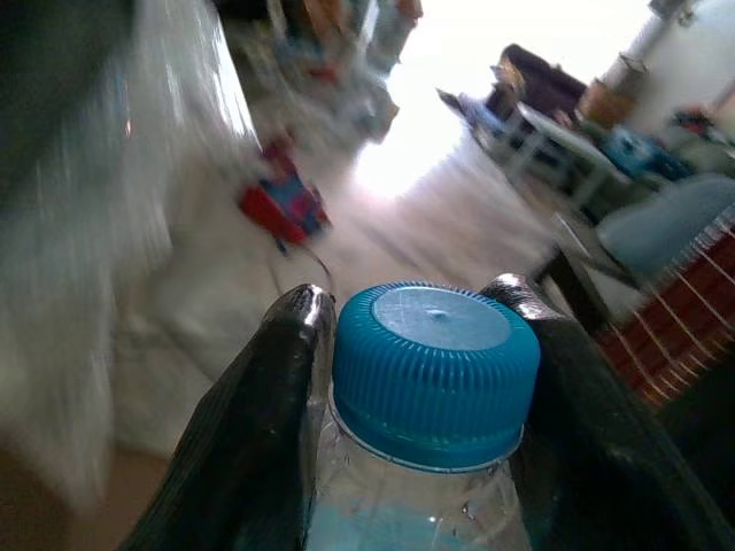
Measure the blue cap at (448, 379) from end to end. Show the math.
Actual size ~ 2.8 cm
Edges: (335, 359), (530, 395)
Size in pixels = sqrt((530 - 335)**2 + (395 - 359)**2) = 198 px
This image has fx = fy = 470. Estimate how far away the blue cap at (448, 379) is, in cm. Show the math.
Depth = focal length * actual size / size in pixels = 470 * 2.8 / 198 = 6.6 cm
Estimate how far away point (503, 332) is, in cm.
6.8
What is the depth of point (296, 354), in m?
0.065
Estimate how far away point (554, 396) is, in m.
0.062
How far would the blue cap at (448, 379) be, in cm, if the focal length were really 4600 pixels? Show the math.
Depth = focal length * actual size / size in pixels = 4600 * 2.8 / 198 = 65.1 cm
